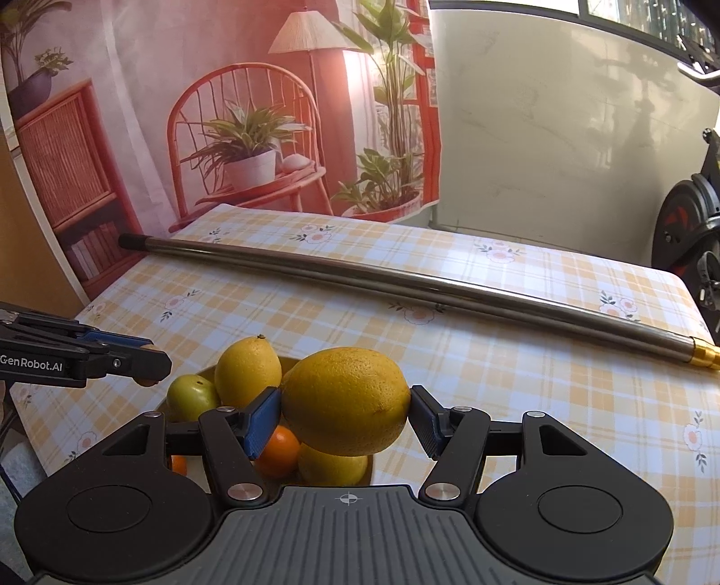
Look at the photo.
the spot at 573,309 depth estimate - 0.28 m.
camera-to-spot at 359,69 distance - 0.79 m.
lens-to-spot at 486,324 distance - 0.32 m.
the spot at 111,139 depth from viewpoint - 0.54 m.
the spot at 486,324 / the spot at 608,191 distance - 1.26 m.
